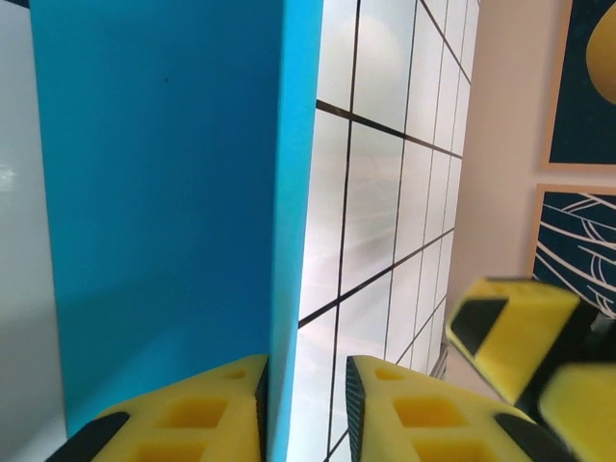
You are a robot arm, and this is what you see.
1. Tell me how far into the scene pixel (300, 374) sits, measured from the camera.
(a) 27 cm
(b) 19 cm
(c) 39 cm
(d) 57 cm
b
2. nearer the camera? pixel (364, 416) or pixel (416, 47)
(a) pixel (416, 47)
(b) pixel (364, 416)
b
3. Is pixel (465, 373) located more distant from the camera compared to pixel (455, 124)?
(a) Yes
(b) No
a
4. Given pixel (384, 279) and pixel (51, 234), return the one closer to the camera.
(a) pixel (51, 234)
(b) pixel (384, 279)
a
5. So how far is pixel (51, 234) from pixel (364, 416)?
(a) 2 cm
(b) 3 cm
(c) 7 cm
(d) 5 cm
c
